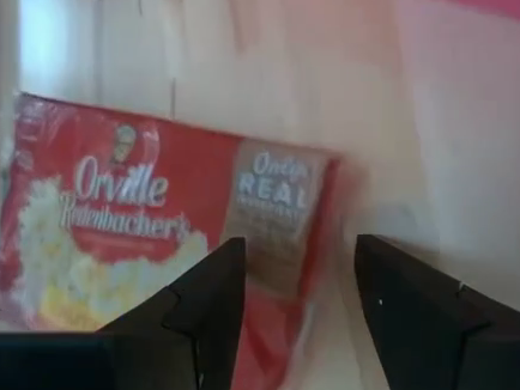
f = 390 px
**Question:** Distance from the end of the fingers to the red popcorn packet seen at <143, 236>, please. Tell me briefly.
**Answer:** roughly 66 mm

